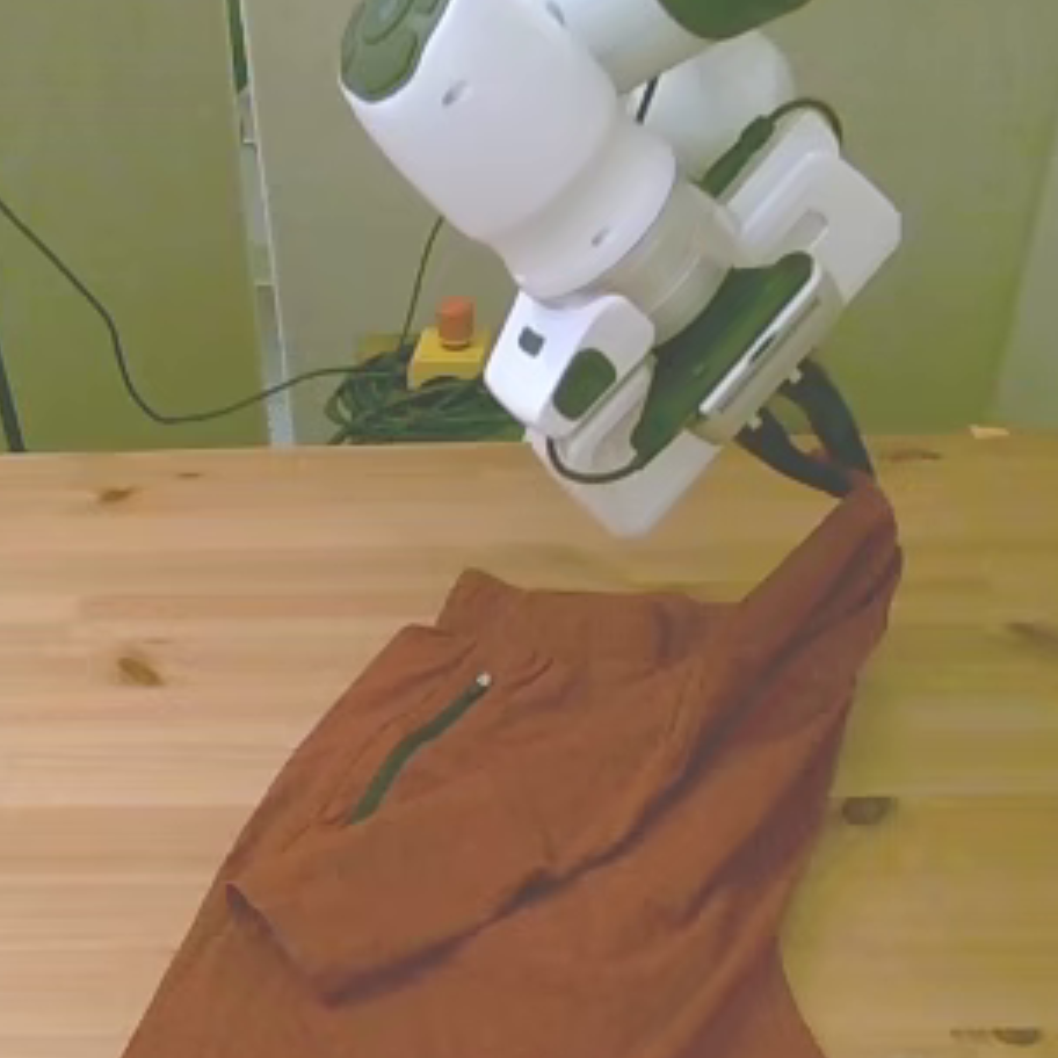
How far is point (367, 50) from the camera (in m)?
0.53
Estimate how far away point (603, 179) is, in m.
0.55
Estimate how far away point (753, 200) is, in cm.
60.6
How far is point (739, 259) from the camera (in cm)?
61.2
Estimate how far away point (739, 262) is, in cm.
61.3
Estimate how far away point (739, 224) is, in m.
0.61
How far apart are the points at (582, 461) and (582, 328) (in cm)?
6.5
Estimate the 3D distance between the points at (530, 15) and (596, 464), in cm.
19.8
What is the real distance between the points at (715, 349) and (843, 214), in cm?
8.2
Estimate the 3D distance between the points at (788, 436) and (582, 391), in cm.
13.1
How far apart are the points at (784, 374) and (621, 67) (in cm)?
16.5
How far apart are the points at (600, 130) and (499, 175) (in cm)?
4.5
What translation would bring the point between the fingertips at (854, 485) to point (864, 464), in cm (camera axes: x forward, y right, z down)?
-1.8, 0.0, -1.0
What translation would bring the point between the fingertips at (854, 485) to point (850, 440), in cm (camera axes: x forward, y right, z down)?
-2.7, -1.0, -2.1
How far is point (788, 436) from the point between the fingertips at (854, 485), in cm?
6.4
